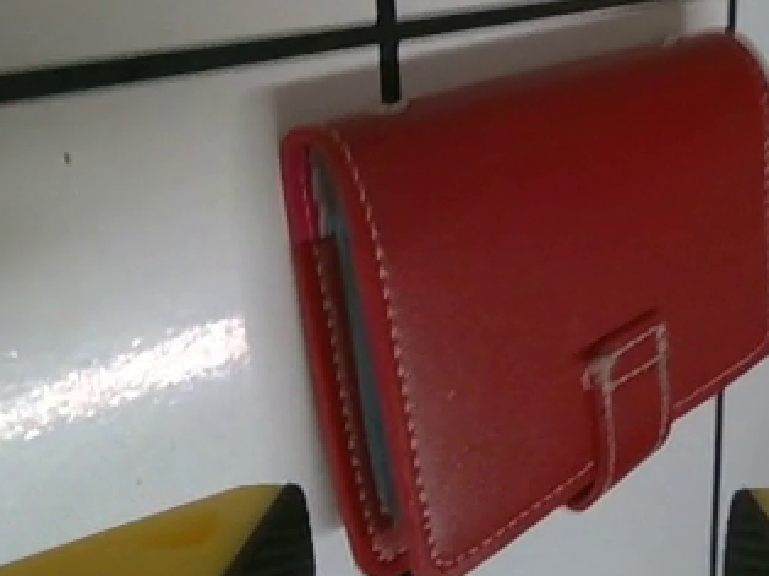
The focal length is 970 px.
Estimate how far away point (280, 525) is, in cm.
8.3
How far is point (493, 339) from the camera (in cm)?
15.6
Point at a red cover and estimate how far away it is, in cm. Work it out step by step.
Position in the image: (562, 231)
Opposite edges: (508, 80), (597, 497)
Size in pixels = √((597 - 508)² + (497 - 80)²) = 426 px
Physical size ≈ 7.9 cm
Depth = focal length · physical size / size in pixels = 970 · 7.9 / 426 = 18.0 cm
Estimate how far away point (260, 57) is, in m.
0.14
